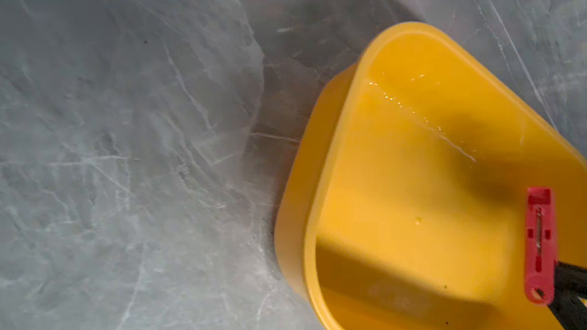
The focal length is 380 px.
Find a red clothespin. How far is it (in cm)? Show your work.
Position in the image: (541, 244)
Endpoints: (541, 187), (541, 303)
Apparent size = 303 - 187 = 116 px
Physical size ~ 5.7 cm
Distance = focal length * physical size / apparent size = 380 * 5.7 / 116 = 18.7 cm
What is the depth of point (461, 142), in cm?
30.0
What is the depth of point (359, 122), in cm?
25.8
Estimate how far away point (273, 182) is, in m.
0.229
